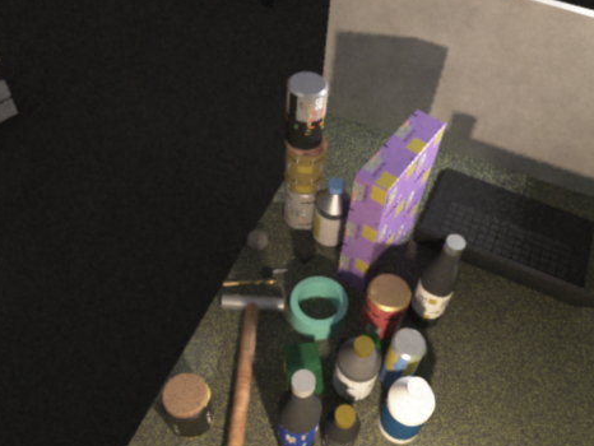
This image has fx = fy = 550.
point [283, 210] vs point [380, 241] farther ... Point [283, 210]
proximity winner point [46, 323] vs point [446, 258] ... Point [446, 258]
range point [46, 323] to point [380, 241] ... 121 centimetres
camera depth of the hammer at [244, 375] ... 91 centimetres
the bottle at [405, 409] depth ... 80 centimetres
